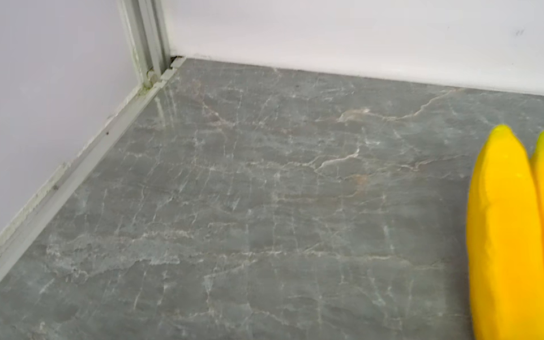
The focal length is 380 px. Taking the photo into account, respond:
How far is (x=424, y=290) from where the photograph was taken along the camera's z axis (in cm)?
23.7

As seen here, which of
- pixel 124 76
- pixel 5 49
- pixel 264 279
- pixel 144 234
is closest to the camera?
pixel 264 279

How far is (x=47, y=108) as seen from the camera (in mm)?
348

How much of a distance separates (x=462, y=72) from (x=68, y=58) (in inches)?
15.64

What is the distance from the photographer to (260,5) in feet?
1.427

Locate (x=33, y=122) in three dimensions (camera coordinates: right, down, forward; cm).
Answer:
(-21.5, -3.9, 33.4)

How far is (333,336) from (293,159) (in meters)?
0.148

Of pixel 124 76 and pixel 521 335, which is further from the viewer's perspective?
pixel 124 76

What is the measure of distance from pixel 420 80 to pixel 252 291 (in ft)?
0.946

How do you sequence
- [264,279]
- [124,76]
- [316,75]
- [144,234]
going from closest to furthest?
[264,279], [144,234], [316,75], [124,76]

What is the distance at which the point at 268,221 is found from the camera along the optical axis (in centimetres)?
27.8

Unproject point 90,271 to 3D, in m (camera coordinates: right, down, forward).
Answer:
(-0.124, 0.064, 0.248)

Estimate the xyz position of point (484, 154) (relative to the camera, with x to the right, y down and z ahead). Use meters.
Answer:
(0.127, -0.007, 0.239)

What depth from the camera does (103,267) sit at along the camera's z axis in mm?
250

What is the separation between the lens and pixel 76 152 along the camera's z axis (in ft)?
1.267

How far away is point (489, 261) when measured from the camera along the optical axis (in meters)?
0.207

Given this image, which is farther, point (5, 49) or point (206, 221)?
point (5, 49)

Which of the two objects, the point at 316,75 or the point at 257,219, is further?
the point at 316,75

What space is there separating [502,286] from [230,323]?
0.147 meters

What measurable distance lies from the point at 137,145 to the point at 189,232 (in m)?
0.117

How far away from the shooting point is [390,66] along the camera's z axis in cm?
42.7

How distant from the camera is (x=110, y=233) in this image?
271 millimetres

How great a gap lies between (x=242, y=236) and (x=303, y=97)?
0.175 m
